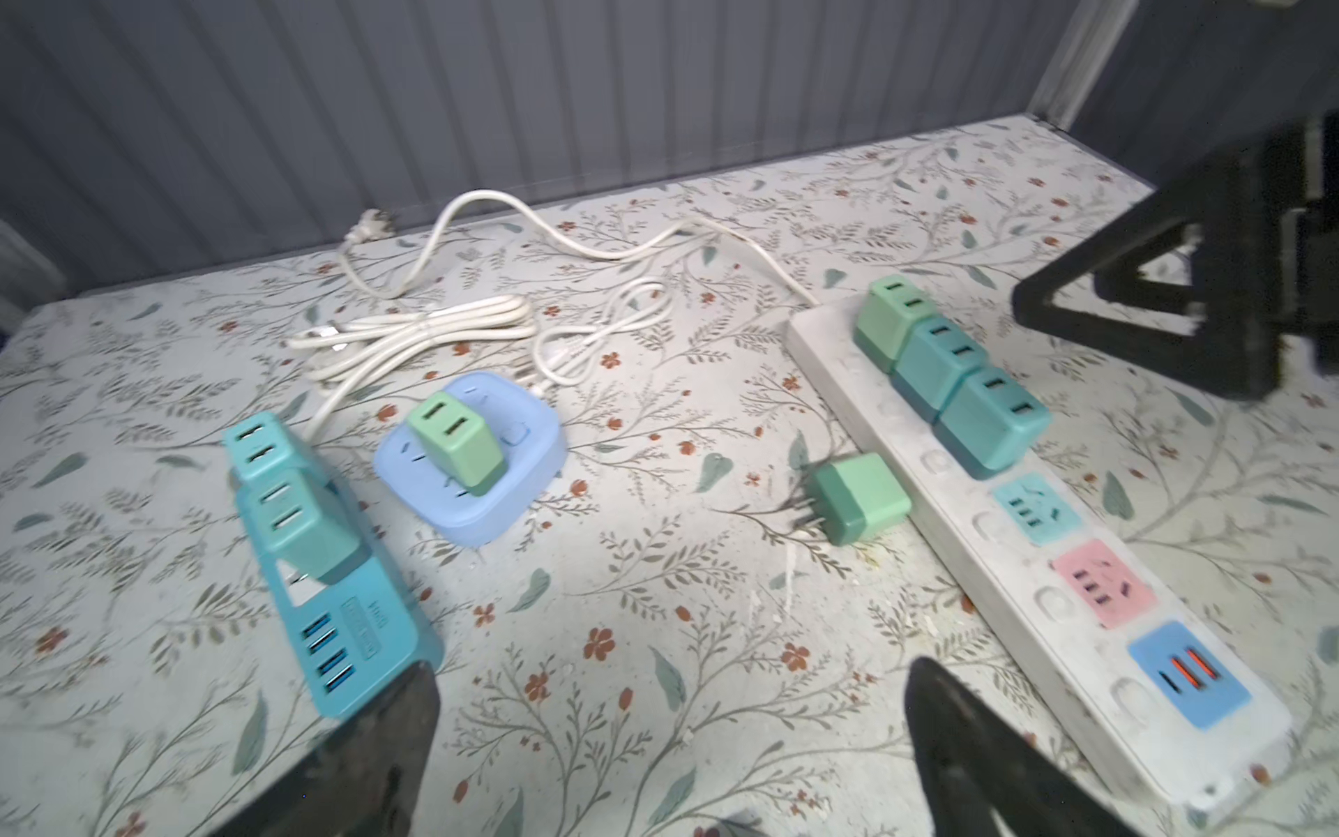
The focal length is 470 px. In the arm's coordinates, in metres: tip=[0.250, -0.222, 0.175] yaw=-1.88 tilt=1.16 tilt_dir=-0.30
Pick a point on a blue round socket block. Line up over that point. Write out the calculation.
Blue round socket block: pixel (471, 518)
Going straight down, the gripper lands at: (676, 774)
Error right in the image ≈ -0.115 m
Error up in the image ≈ 0.111 m
Image right, in the arm's axes = (cos(yaw), sin(yaw)) = (cos(-1.88), sin(-1.88)) = (-0.304, -0.953)
Image up, in the arm's axes = (-sin(yaw), cos(yaw)) = (0.953, -0.304)
Move = error right × image right + error up × image up = -0.115 × (-0.304, -0.953) + 0.111 × (0.953, -0.304) = (0.141, 0.076) m
Target = tip + move = (0.250, -0.222) + (0.141, 0.076) = (0.391, -0.146) m
Distance to move = √(0.141² + 0.076²) = 0.160 m
Already lined up (within 0.02 m)? 0.160 ≥ 0.02, so no
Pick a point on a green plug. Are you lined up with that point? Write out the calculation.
Green plug: pixel (457, 440)
Going straight down, the gripper lands at: (676, 774)
Error right in the image ≈ -0.110 m
Error up in the image ≈ 0.129 m
Image right, in the arm's axes = (cos(yaw), sin(yaw)) = (cos(-1.88), sin(-1.88)) = (-0.304, -0.953)
Image up, in the arm's axes = (-sin(yaw), cos(yaw)) = (0.953, -0.304)
Move = error right × image right + error up × image up = -0.110 × (-0.304, -0.953) + 0.129 × (0.953, -0.304) = (0.156, 0.066) m
Target = tip + move = (0.250, -0.222) + (0.156, 0.066) = (0.406, -0.156) m
Distance to move = √(0.156² + 0.066²) = 0.169 m
Lined up (within 0.02 m)? 0.169 ≥ 0.02, so no
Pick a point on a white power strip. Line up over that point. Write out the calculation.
White power strip: pixel (1183, 757)
Going straight down, the gripper lands at: (676, 774)
Error right in the image ≈ 0.213 m
Error up in the image ≈ 0.001 m
Image right, in the arm's axes = (cos(yaw), sin(yaw)) = (cos(-1.88), sin(-1.88)) = (-0.304, -0.953)
Image up, in the arm's axes = (-sin(yaw), cos(yaw)) = (0.953, -0.304)
Move = error right × image right + error up × image up = 0.213 × (-0.304, -0.953) + 0.001 × (0.953, -0.304) = (-0.064, -0.203) m
Target = tip + move = (0.250, -0.222) + (-0.064, -0.203) = (0.186, -0.425) m
Distance to move = √((-0.064)² + (-0.203)²) = 0.213 m
Already lined up (within 0.02 m)? 0.213 ≥ 0.02, so no
